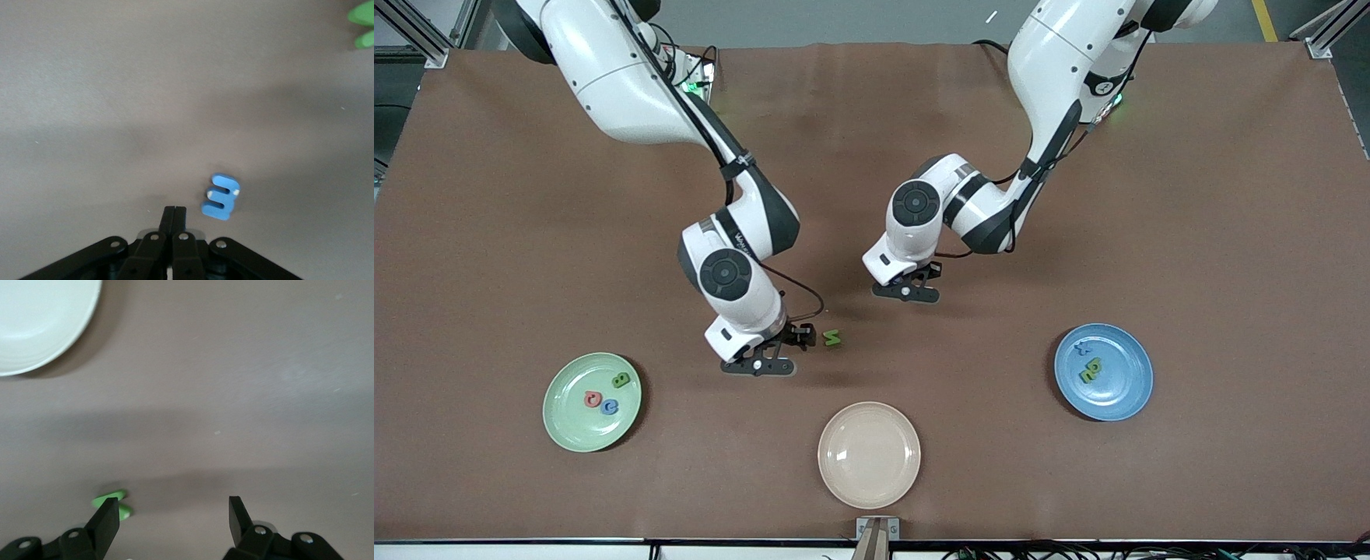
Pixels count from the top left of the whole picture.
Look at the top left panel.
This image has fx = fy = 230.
How far does the blue letter at 220,197 sit from the gripper fingertips? Use mm. Number only.

46

